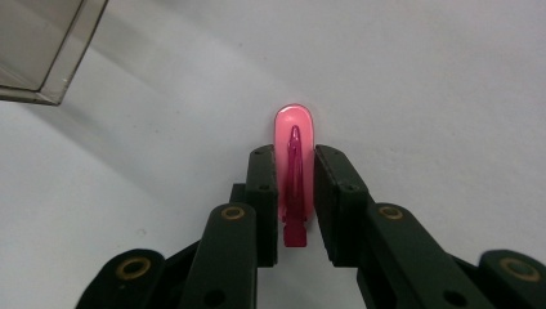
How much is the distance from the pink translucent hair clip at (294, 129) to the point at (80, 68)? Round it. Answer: 9 cm
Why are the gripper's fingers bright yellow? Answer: The gripper's fingers are actually black, not yellow.
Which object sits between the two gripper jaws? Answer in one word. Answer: Clip
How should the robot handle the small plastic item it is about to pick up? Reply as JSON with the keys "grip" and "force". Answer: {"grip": "hold it by its two long sides", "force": "gentle"}
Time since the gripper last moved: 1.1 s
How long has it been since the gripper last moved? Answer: 1.1 s
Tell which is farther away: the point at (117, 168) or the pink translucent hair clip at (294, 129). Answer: The point at (117, 168)
